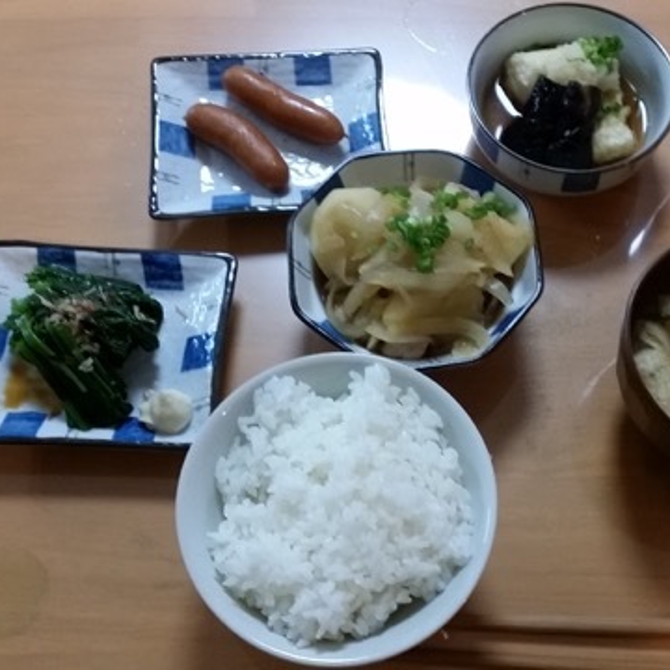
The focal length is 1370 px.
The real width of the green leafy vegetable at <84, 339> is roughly 6.7 centimeters.
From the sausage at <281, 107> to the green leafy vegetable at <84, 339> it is 16.4 centimeters.
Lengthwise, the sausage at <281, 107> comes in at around 6.9 centimeters.
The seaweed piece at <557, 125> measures 4.6 centimeters across.
